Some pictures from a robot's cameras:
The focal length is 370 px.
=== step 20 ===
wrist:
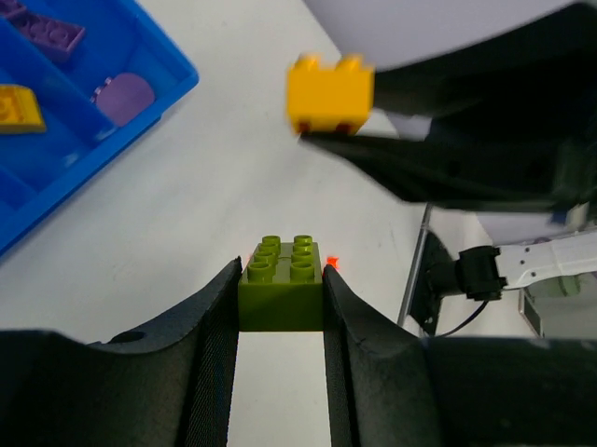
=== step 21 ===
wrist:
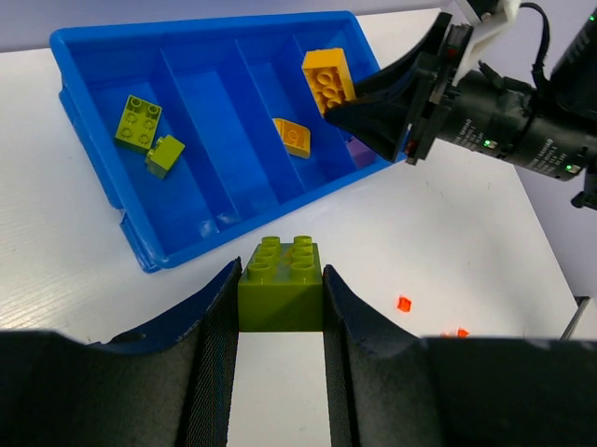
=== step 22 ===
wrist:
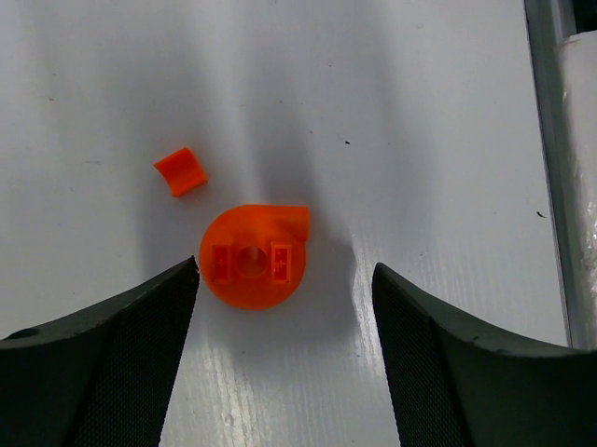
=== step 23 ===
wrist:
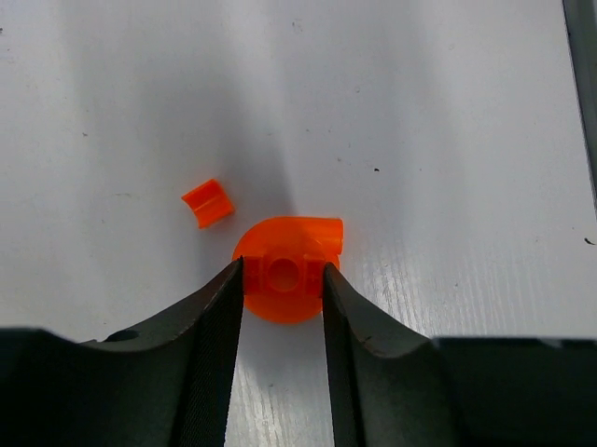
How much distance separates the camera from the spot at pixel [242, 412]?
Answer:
0.163 metres
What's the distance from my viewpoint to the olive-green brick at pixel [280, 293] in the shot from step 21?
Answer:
0.129 metres
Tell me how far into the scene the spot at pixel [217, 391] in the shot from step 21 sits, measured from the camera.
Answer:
0.098 metres
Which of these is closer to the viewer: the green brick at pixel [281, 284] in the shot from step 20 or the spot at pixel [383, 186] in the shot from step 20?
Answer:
the green brick at pixel [281, 284] in the shot from step 20
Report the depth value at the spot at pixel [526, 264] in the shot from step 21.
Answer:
0.703 metres
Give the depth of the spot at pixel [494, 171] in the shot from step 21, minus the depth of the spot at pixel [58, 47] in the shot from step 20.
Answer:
0.416 metres
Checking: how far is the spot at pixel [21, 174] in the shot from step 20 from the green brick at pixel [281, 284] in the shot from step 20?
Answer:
0.277 metres
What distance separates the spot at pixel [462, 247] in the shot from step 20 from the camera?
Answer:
0.817 metres
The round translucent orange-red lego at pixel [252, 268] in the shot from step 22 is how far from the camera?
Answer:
0.156 metres
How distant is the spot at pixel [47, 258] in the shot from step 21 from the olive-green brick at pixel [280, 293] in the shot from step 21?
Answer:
0.273 metres
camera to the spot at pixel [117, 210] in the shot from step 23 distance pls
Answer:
0.160 metres
